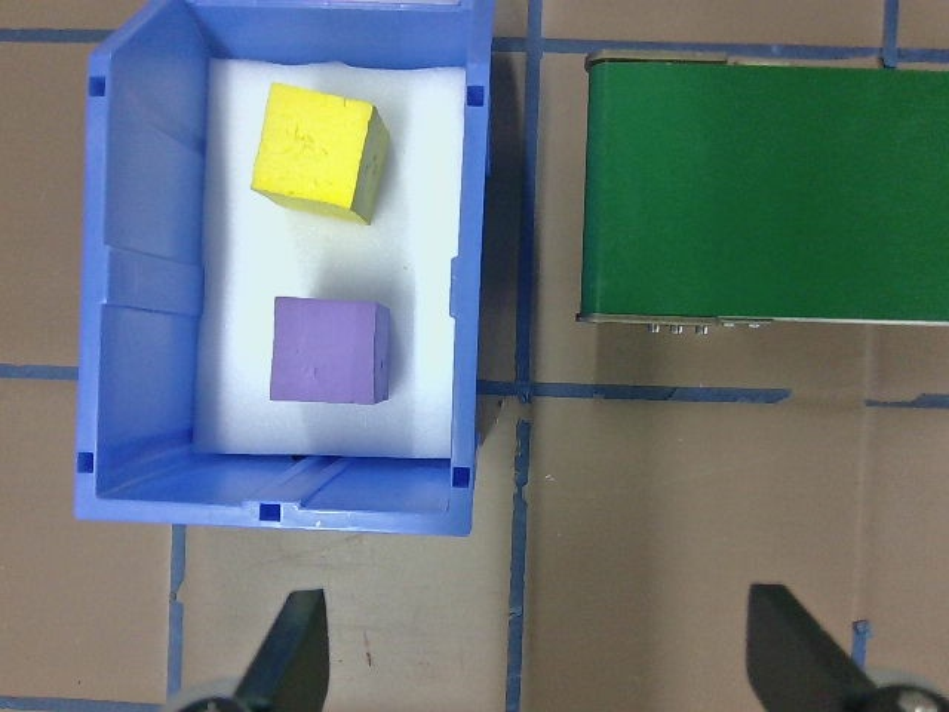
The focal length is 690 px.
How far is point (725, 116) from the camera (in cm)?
39.7
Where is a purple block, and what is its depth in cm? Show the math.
Position in the image: (331, 344)
Endpoints: (273, 348), (387, 353)
Span in pixels = sqrt((387 - 273)^2 + (353 - 348)^2) = 114 px
Actual span: about 6.6 cm
Distance = focal length * actual span / span in pixels = 690 * 6.6 / 114 = 39.9 cm
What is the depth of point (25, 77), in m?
0.481
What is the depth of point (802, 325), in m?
0.466
